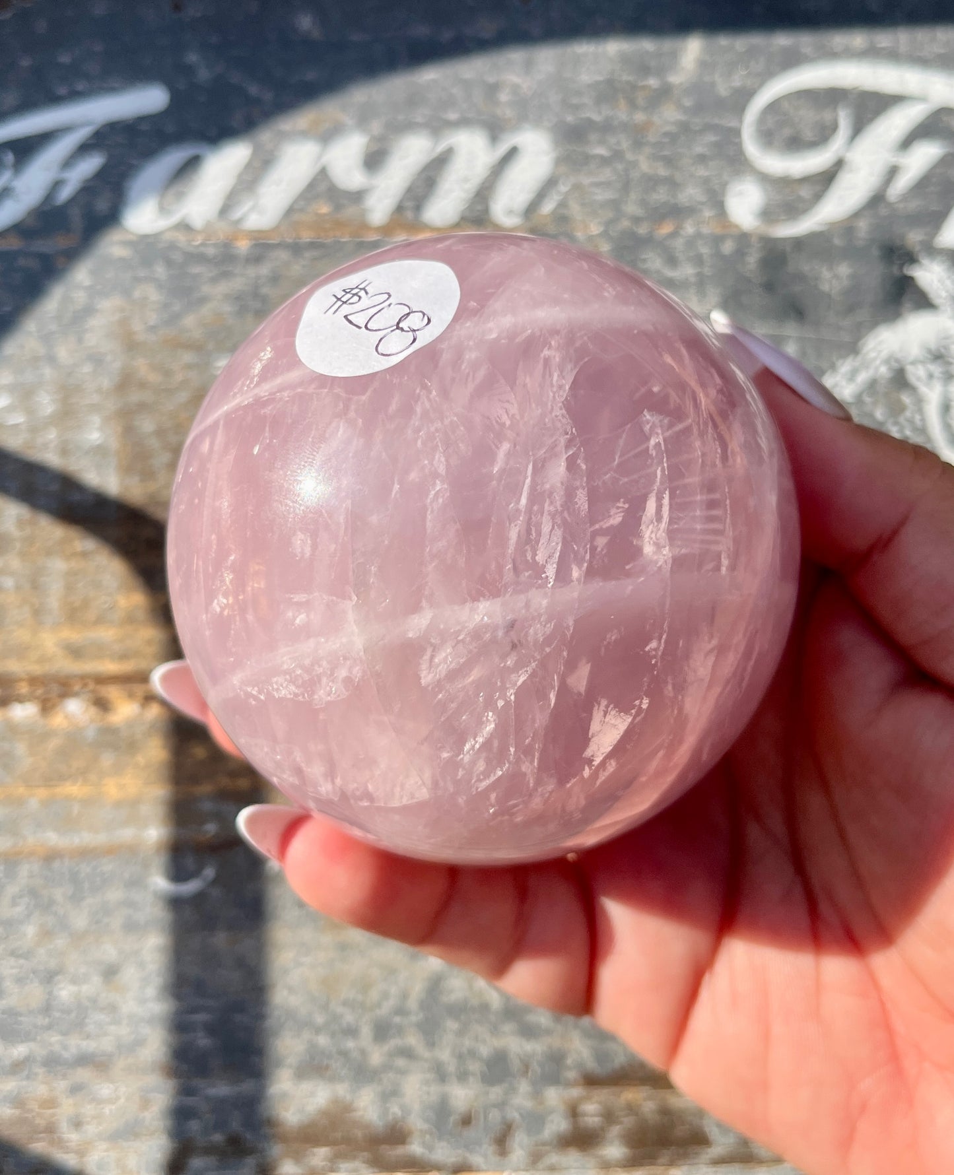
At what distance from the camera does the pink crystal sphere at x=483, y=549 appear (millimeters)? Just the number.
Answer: 163
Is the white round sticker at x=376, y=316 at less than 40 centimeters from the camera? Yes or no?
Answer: yes
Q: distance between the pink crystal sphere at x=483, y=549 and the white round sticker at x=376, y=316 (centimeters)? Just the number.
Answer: 3.5
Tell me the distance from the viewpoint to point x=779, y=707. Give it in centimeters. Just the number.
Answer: 22.9
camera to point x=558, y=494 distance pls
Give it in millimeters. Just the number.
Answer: 163
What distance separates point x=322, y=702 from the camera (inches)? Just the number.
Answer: 6.7
